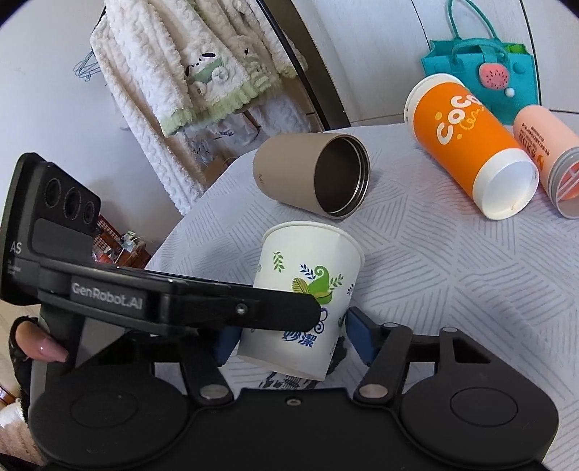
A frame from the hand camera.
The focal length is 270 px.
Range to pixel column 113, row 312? approx. 7.6 cm
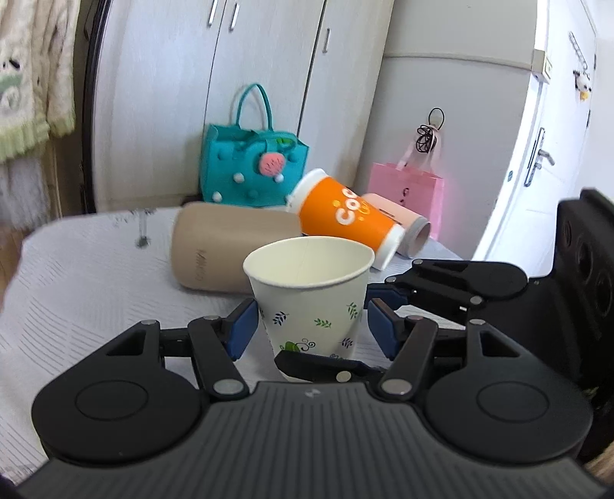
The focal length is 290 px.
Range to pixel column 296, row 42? approx. 80.1 cm
